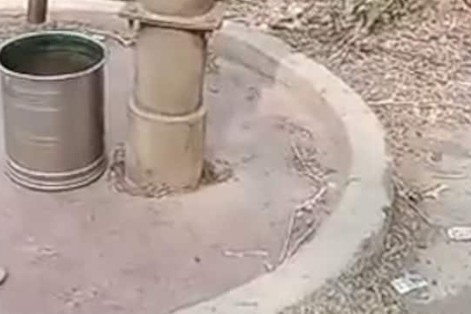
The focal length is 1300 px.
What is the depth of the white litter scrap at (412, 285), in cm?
268.8
